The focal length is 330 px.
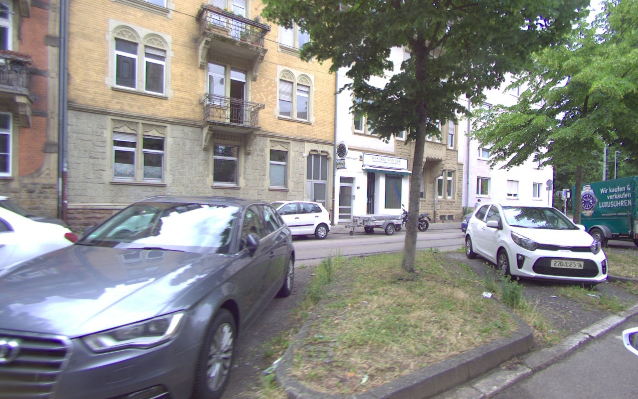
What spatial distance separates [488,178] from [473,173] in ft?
7.18

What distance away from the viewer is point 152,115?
1307cm

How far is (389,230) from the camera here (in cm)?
1511

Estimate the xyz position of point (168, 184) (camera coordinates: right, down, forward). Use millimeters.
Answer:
(-6324, -695, 13541)

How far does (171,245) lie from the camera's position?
4.02 metres

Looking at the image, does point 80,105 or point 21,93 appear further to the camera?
point 80,105

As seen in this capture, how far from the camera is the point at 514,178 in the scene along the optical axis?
2945cm

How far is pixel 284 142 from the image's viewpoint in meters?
16.6

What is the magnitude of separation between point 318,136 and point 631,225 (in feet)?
42.8

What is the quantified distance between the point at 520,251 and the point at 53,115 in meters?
14.4

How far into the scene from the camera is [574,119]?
7.70 meters

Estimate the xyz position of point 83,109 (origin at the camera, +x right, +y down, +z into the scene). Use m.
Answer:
(-8.67, -3.23, 11.93)

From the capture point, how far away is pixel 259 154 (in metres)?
15.7

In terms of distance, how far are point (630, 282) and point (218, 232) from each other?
714 centimetres

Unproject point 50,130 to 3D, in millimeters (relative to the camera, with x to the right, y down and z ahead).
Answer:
(-9319, -2362, 11259)

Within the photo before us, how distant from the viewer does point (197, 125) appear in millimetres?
14120

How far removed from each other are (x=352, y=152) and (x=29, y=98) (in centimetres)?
1405

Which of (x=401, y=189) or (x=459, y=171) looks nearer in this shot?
(x=401, y=189)

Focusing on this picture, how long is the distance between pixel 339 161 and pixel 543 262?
12.8m

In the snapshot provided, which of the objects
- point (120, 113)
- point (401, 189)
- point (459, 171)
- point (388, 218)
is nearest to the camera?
point (120, 113)

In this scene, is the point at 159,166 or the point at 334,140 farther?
the point at 334,140

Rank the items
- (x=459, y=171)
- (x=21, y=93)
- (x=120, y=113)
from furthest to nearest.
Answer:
(x=459, y=171) > (x=120, y=113) > (x=21, y=93)

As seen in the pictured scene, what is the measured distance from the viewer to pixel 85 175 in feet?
39.3
